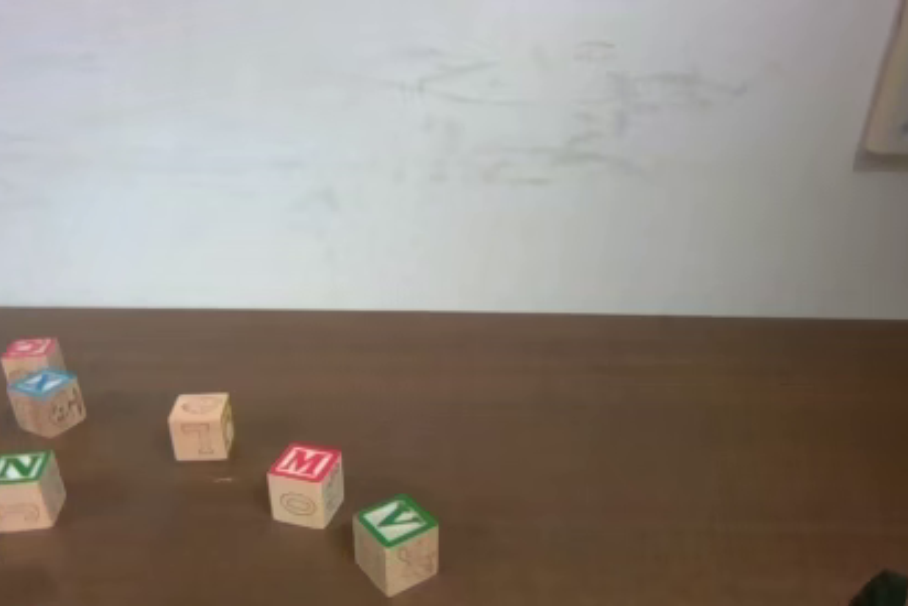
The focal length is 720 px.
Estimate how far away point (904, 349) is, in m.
0.567
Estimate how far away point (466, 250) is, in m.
0.596
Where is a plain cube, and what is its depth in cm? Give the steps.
Pixel: (201, 415)
Endpoints: (200, 395), (200, 459)
Size in pixels = 459 − 395 = 64 px
Real size ≈ 3.8 cm
Distance from the camera = focal length × real size ÷ size in pixels = 720 × 3.8 ÷ 64 = 42.8 cm
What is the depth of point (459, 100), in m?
0.539
